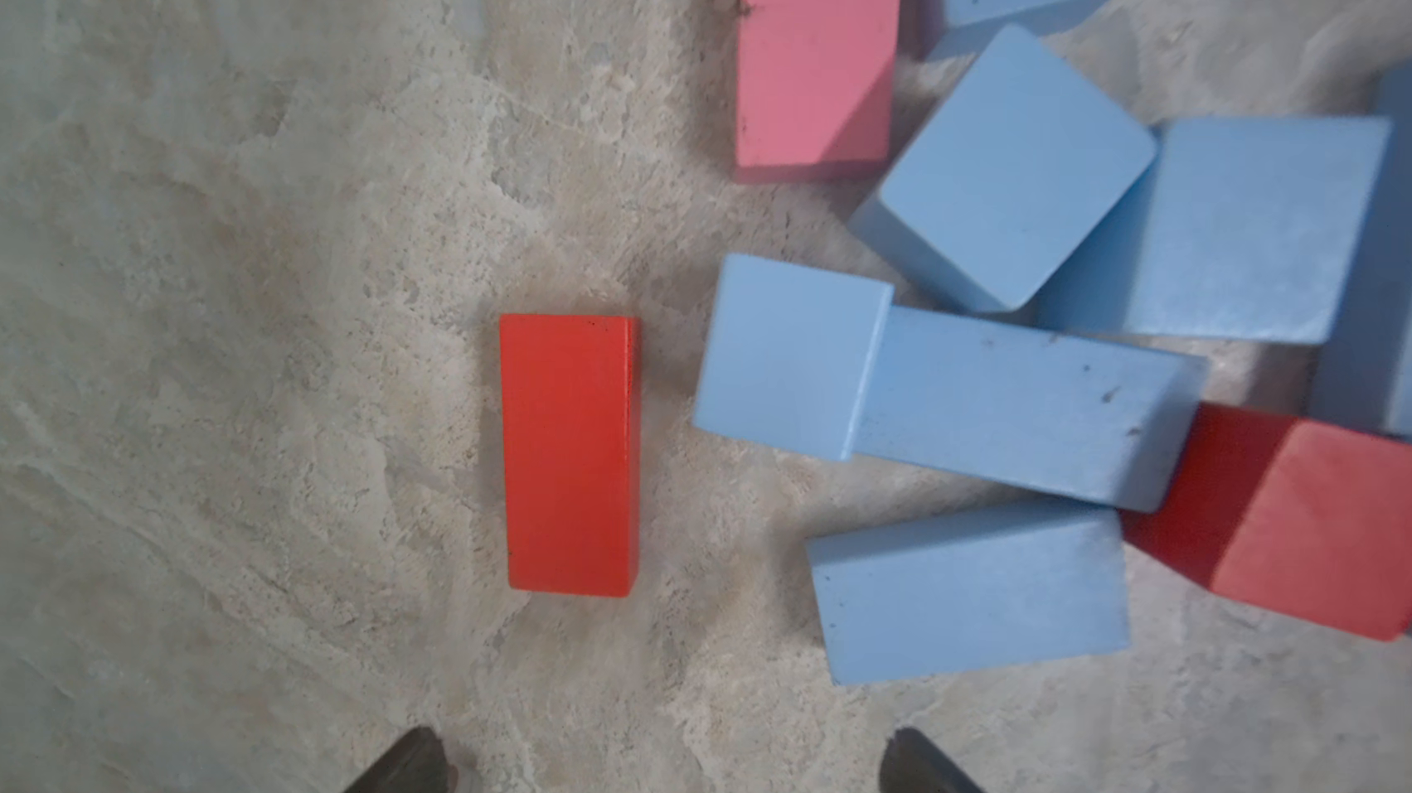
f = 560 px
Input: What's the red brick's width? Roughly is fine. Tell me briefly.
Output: I'd say 30 millimetres.
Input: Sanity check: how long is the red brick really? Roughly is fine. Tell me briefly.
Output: 58 millimetres end to end.
